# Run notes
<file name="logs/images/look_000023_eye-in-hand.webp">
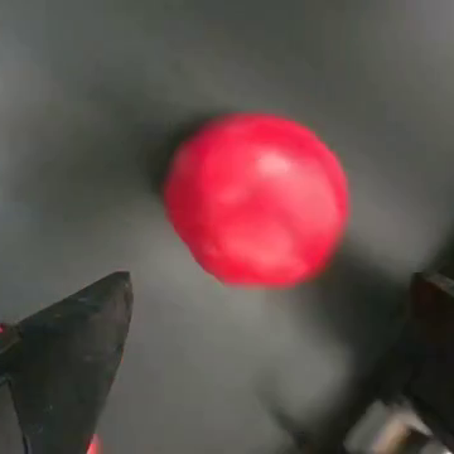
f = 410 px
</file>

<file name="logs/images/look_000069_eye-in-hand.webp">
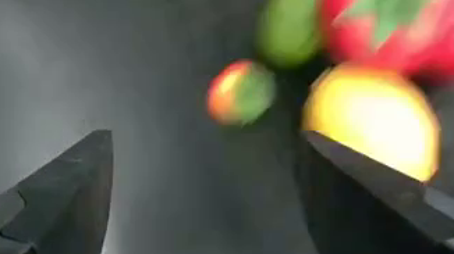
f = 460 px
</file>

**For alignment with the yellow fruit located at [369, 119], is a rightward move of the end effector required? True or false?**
true

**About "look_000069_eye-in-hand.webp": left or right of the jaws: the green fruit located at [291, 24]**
It's right for the green fruit located at [291, 24].

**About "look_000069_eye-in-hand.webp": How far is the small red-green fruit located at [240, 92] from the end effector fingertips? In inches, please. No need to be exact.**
7 inches.

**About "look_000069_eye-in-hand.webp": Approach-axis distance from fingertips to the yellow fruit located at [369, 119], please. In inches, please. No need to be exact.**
5 inches ahead.

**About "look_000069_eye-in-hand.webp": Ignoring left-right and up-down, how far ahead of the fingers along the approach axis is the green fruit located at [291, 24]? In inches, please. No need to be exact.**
6 inches along the approach axis.

